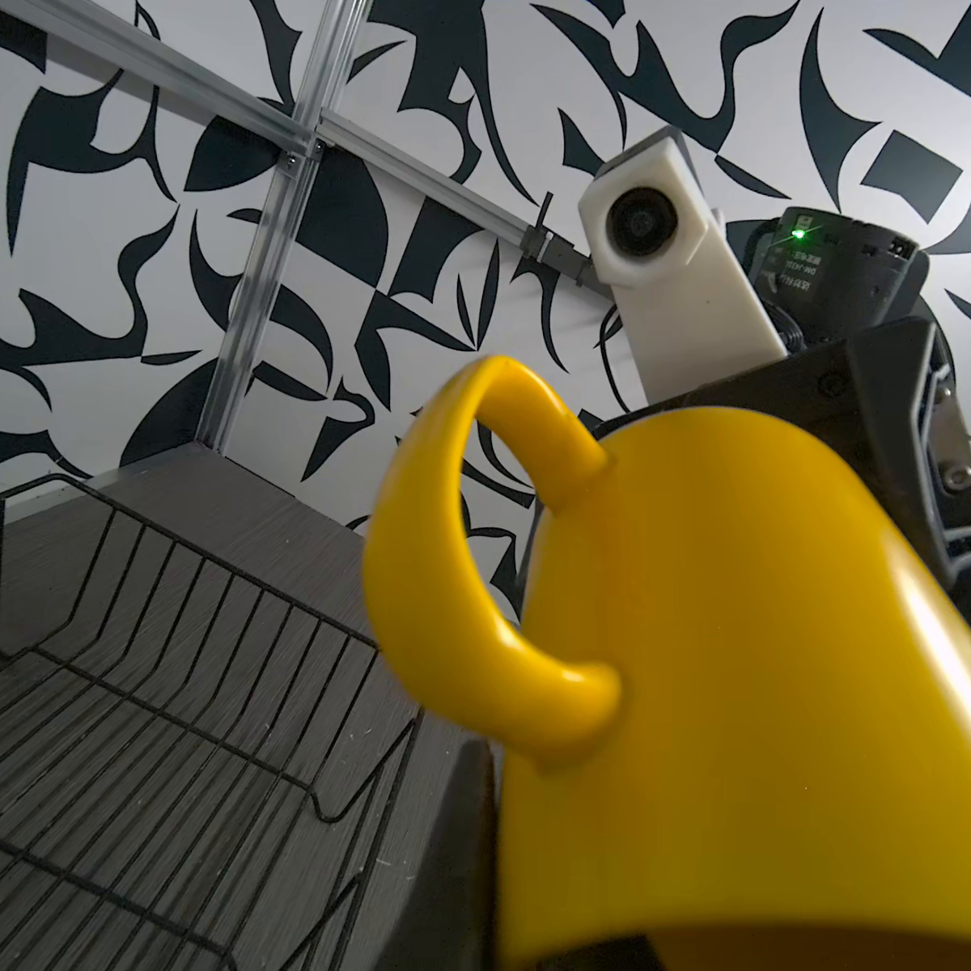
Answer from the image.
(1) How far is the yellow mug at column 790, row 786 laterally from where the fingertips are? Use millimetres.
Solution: Right: 28 millimeters
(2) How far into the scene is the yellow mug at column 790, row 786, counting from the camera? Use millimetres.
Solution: About 53 millimeters
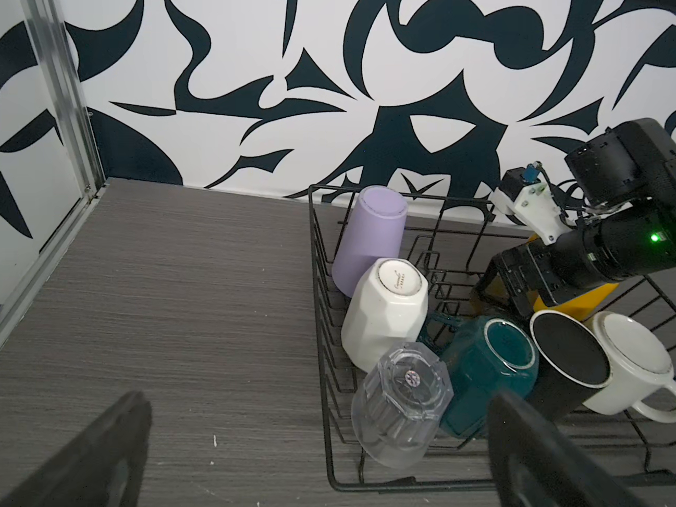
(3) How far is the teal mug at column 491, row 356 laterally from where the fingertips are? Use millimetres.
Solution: Right: 156 millimeters
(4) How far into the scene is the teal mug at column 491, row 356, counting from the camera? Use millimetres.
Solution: About 304 millimeters
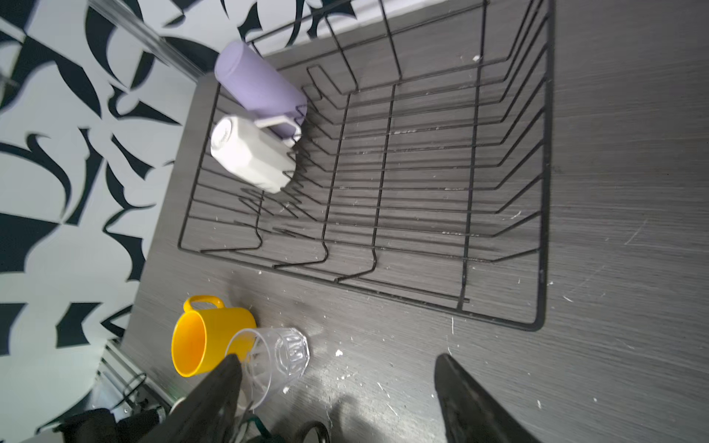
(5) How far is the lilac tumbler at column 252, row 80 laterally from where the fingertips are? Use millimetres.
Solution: Left: 125 millimeters
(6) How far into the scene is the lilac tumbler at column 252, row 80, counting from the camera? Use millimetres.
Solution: About 340 millimeters
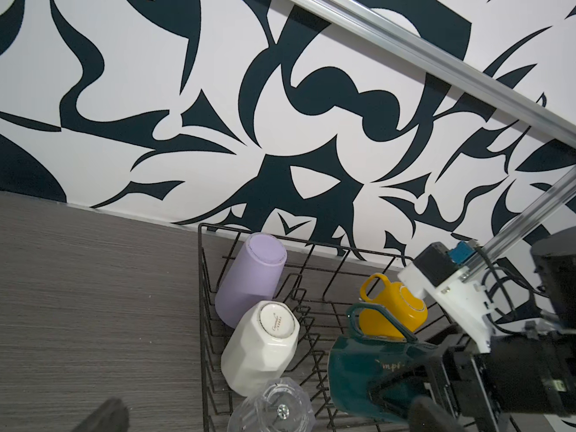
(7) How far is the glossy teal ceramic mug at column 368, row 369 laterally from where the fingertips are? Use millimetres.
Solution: Right: 109 millimeters
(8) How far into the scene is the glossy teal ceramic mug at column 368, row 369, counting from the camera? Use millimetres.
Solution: About 298 millimeters
